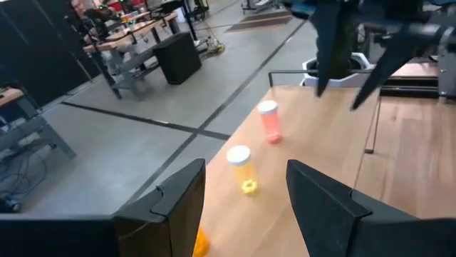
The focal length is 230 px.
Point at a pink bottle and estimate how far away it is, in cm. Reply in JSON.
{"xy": [266, 107], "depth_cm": 32.2}
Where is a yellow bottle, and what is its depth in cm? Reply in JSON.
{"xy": [238, 154], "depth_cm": 25.9}
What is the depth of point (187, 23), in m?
4.360
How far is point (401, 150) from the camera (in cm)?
44.7
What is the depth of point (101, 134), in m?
2.797
